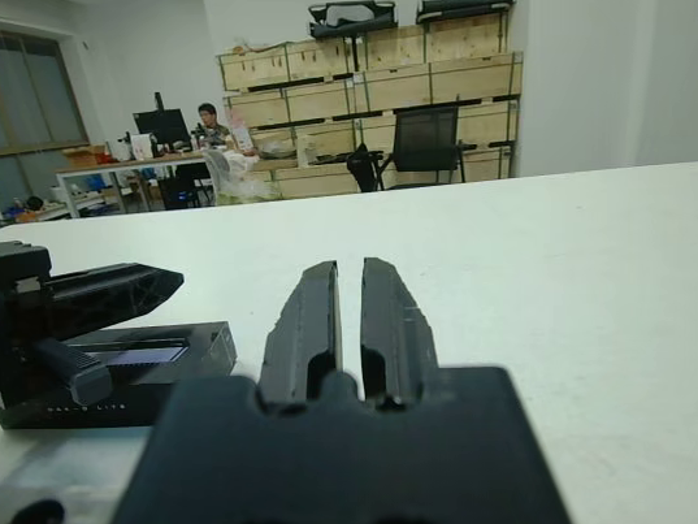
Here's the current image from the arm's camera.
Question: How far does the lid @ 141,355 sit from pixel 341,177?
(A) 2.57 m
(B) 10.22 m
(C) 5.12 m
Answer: A

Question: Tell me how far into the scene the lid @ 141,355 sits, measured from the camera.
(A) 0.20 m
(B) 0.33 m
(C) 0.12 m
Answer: A

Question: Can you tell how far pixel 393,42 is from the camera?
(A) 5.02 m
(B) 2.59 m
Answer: B

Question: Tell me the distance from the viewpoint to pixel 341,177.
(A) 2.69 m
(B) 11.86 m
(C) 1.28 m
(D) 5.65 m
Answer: A

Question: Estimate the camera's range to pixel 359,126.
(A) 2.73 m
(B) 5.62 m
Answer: A

